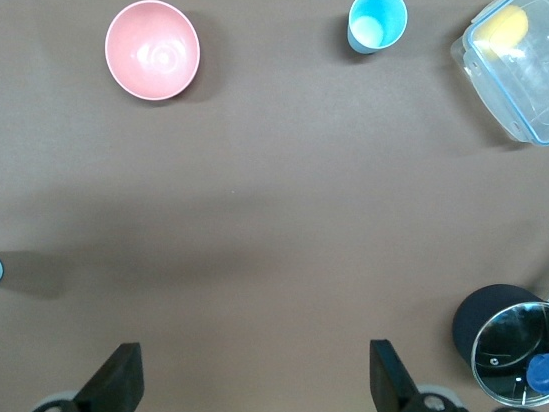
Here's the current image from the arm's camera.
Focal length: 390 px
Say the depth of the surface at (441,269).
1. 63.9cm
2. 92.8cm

1

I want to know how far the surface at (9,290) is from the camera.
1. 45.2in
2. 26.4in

2

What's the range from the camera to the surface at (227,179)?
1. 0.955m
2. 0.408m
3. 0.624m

3

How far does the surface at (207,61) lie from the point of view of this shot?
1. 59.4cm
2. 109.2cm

1

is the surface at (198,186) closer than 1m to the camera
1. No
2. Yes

2

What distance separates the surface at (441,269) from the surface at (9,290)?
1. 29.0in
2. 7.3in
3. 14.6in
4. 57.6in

1

